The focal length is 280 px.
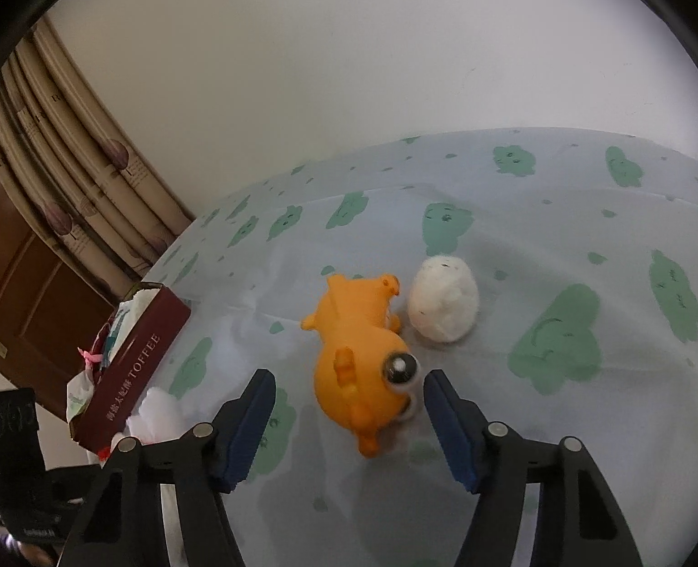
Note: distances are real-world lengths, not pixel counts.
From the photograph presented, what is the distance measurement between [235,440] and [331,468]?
0.076 m

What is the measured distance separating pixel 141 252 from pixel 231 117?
24.05 inches

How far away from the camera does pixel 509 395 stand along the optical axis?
0.356 feet

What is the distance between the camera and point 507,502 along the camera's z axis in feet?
0.137

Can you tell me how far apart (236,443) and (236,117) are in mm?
552

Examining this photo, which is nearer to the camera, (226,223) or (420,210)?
(420,210)

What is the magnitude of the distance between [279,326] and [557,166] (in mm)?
293

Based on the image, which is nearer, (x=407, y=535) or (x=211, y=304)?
(x=407, y=535)

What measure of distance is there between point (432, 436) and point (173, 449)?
108mm

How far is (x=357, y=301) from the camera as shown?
0.429ft

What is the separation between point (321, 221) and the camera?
0.992 ft

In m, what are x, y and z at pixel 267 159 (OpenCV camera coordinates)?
(-0.160, -0.248, 0.505)

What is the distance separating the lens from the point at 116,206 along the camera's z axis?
2.196 ft

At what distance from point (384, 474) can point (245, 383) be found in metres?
0.123

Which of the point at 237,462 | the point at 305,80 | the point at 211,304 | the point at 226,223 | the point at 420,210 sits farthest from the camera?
the point at 226,223

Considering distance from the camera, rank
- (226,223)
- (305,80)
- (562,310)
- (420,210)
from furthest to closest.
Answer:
(226,223) > (305,80) > (420,210) > (562,310)

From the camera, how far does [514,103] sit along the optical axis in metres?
0.238

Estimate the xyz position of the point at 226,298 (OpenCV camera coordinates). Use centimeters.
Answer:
(-13.3, 1.5, 28.5)

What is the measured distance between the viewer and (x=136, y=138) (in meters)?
0.613

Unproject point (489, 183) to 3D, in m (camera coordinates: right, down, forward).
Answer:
(0.127, -0.093, 0.222)

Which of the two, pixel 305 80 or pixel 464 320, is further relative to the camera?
pixel 305 80

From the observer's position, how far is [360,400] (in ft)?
0.322

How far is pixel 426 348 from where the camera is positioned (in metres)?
0.147
